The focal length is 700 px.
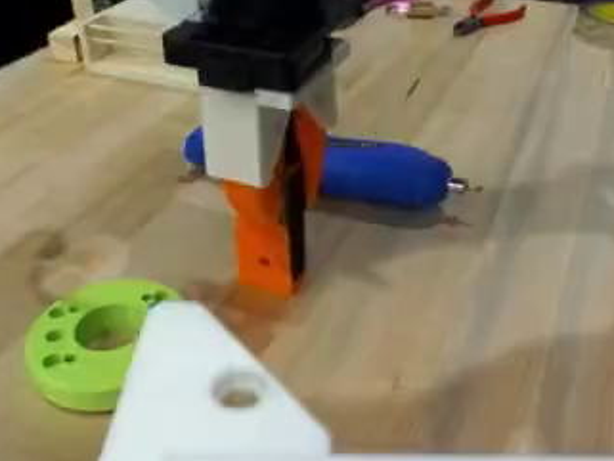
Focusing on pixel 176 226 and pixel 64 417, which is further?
pixel 176 226

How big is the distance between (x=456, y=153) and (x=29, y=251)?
33.6 cm

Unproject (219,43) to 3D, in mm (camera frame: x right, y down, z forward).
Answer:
(-38, -82, 304)

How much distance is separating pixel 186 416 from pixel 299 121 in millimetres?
252

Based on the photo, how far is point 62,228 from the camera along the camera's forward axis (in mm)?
498

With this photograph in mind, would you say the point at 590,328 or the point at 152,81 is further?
the point at 152,81

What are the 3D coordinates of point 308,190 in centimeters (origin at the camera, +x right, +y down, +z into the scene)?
(0.1, -2.3, 40.4)

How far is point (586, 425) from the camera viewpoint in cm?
34.9

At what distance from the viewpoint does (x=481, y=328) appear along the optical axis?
0.407 m

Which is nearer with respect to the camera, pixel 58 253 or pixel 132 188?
pixel 58 253

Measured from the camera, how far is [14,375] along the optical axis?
1.261 ft

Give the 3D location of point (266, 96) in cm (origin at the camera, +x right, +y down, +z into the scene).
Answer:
(-1.8, -6.0, 31.1)

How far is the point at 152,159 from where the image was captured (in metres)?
0.576

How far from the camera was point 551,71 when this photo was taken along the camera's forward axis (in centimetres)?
71.1

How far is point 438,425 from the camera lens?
0.351 metres

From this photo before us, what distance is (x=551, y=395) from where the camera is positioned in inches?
14.39

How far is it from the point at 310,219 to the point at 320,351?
0.433 feet

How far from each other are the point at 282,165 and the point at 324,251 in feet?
0.344

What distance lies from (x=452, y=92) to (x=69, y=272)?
0.403 meters

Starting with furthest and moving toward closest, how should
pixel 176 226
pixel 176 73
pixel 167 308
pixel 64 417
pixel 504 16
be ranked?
1. pixel 504 16
2. pixel 176 73
3. pixel 176 226
4. pixel 64 417
5. pixel 167 308

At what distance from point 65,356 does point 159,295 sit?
62 millimetres

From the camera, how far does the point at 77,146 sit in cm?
60.0

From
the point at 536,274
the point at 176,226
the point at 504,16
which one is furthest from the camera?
the point at 504,16
